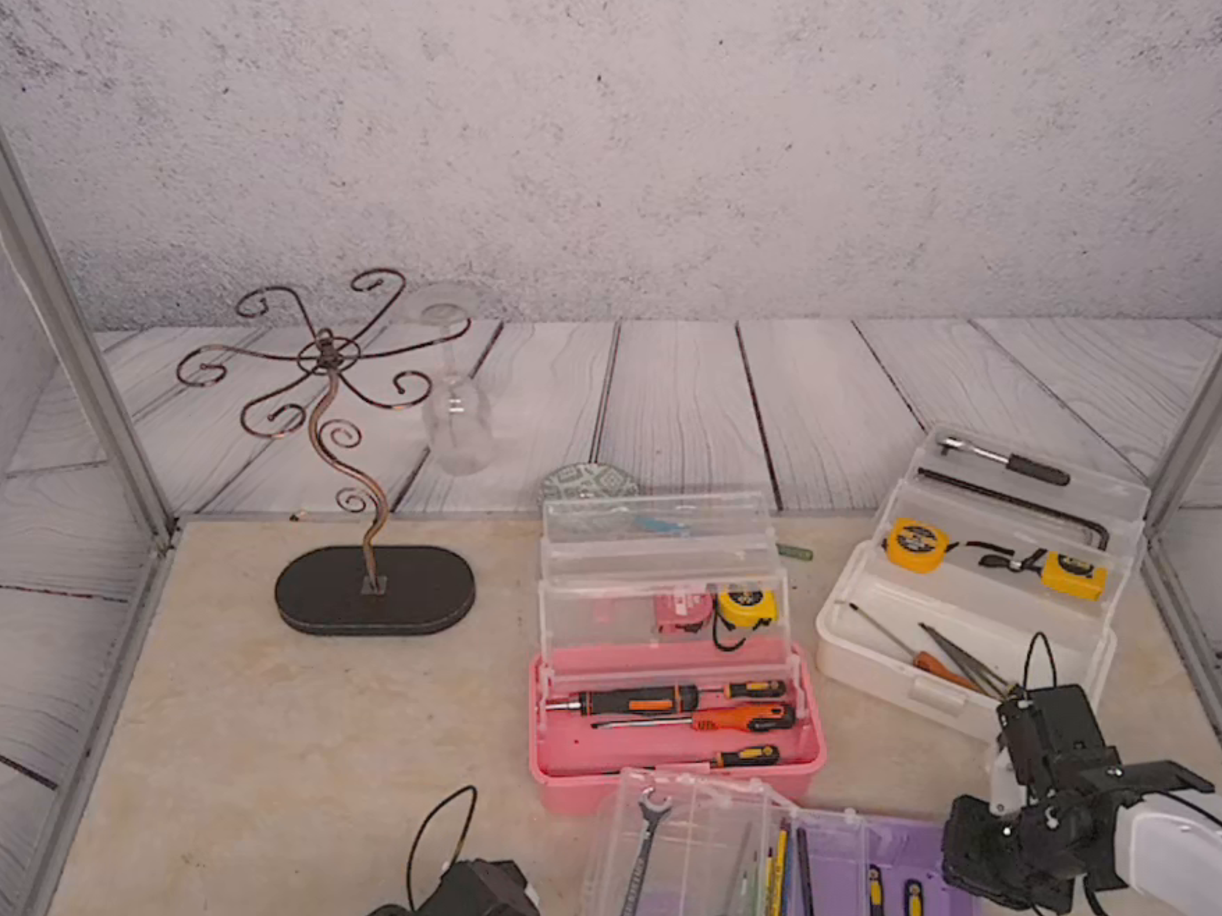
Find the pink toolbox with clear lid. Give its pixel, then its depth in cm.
(664, 641), 102.9 cm
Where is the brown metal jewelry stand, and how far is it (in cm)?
(363, 590), 114.4 cm
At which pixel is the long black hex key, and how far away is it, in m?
(1101, 533), 1.059 m
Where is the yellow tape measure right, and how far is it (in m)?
(1076, 577), 1.049 m
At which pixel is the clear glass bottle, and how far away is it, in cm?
(458, 419), 106.0 cm
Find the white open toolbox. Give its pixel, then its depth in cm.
(995, 565), 108.0 cm
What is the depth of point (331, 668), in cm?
110.3
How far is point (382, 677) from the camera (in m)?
1.093
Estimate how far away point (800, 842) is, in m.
0.879
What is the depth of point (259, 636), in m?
1.126
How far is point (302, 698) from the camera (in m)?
1.079
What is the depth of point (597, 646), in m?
1.031
